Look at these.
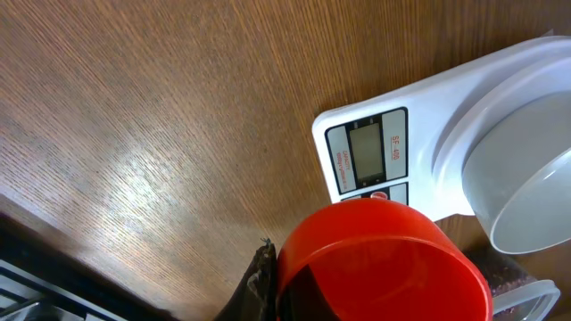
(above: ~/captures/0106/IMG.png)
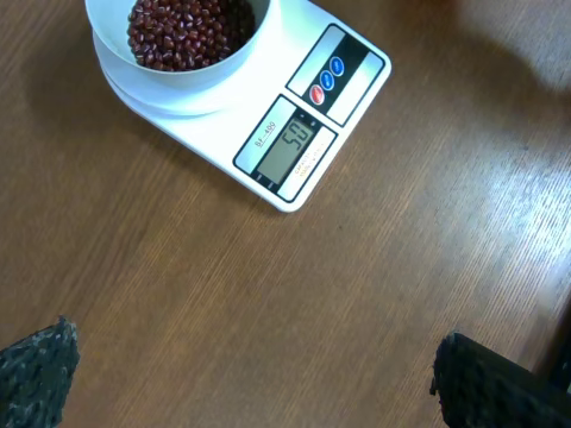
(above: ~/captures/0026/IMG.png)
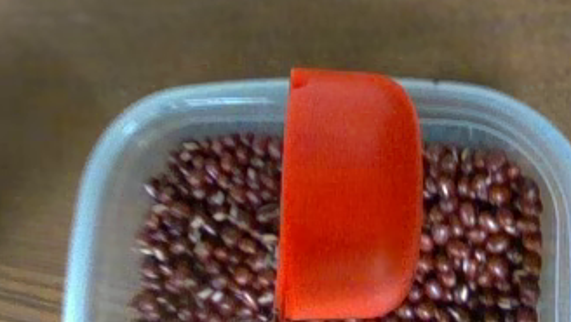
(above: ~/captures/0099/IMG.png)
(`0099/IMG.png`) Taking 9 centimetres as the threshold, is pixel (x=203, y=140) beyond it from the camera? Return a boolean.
True

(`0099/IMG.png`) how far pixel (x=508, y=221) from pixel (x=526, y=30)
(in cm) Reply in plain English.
About 9.5 centimetres, straight-line.

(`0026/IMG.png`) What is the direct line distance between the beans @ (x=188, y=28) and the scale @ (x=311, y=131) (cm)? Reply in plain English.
11.6 centimetres or so.

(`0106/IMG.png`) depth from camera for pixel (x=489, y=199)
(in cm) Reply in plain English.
Close to 17.8 centimetres.

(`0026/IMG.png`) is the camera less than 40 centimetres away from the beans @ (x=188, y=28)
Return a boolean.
True

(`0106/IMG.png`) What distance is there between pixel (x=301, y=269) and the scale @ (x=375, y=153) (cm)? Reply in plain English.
15.3 centimetres

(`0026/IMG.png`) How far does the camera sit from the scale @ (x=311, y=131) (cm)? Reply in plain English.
30.0 centimetres or so.

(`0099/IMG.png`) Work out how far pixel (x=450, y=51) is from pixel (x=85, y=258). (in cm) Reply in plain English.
Around 16.5 centimetres.

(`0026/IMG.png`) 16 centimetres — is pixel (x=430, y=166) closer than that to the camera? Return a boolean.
False

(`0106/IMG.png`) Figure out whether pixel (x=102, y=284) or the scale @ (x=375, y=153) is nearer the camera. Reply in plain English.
The scale @ (x=375, y=153) is nearer the lens.

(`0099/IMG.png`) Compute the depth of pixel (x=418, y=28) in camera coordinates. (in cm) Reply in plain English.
Around 24.4 centimetres.

